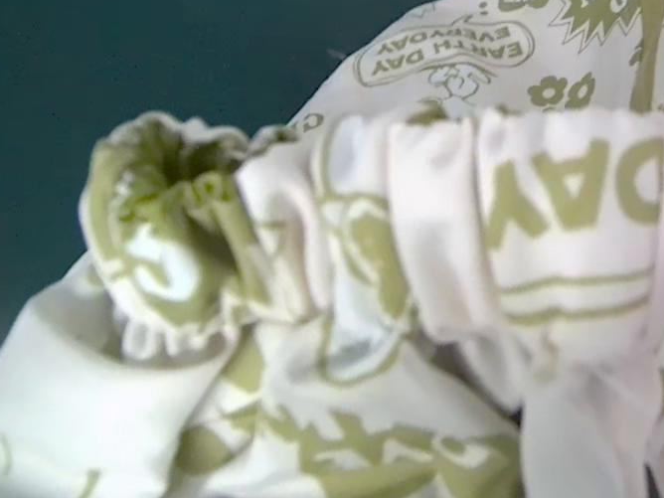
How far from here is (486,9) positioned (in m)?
0.26

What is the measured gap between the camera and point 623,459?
0.270 ft

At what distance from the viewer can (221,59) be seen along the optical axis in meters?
0.37

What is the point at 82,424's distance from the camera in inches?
5.37

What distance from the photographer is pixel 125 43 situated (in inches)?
15.23

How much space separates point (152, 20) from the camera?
38.4cm

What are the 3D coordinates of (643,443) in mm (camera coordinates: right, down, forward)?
(40, 25, 85)

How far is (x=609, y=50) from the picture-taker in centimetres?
20.3

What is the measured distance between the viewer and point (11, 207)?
15.61 inches

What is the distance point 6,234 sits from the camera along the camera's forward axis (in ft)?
1.30
